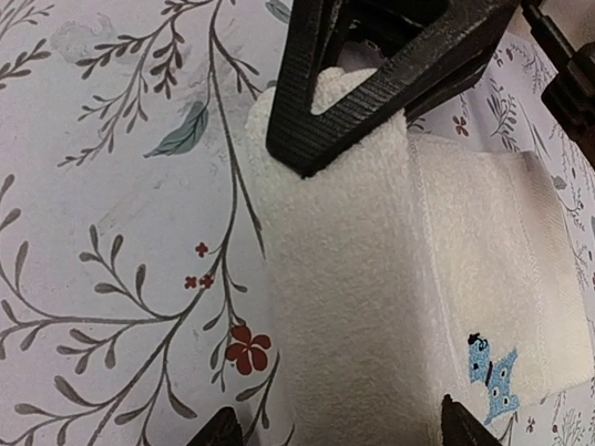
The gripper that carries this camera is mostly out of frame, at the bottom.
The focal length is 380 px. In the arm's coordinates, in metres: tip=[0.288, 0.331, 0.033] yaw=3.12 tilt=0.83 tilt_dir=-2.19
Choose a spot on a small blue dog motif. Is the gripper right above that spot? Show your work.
Small blue dog motif: at (494, 374)
Going straight down, the gripper lands at: (328, 418)
Offset right in the image: about 0.087 m
Offset up in the image: about -0.001 m
Image right, in the arm's axes = (cos(yaw), sin(yaw)) = (cos(3.12), sin(3.12)) = (-1.000, 0.022)
Image up, in the arm's axes = (-sin(yaw), cos(yaw)) = (-0.022, -1.000)
Move = offset right * image right + offset up * image up = 0.087 * (-1.000, 0.022) + (-0.001) * (-0.022, -1.000) = (-0.087, 0.003) m
Target = tip + move = (0.288, 0.331) + (-0.087, 0.003) = (0.201, 0.334) m
Distance to move = sqrt((-0.087)^2 + 0.003^2) = 0.087 m
Lined up (within 0.02 m)? 0.087 >= 0.02, so no
